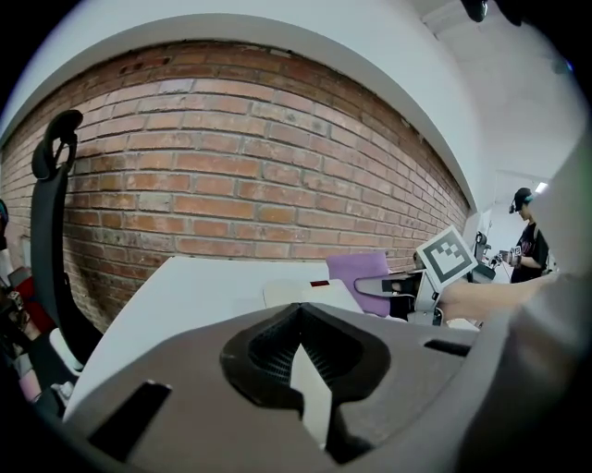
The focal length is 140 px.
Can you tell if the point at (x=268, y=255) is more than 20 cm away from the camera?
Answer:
yes
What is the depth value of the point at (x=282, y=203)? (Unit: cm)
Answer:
40.9 cm
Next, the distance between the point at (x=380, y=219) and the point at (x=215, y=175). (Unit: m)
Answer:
0.639 m
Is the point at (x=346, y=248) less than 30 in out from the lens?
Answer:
yes
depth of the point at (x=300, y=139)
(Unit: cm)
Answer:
36.8 cm
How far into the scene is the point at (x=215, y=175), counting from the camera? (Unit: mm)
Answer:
327 mm
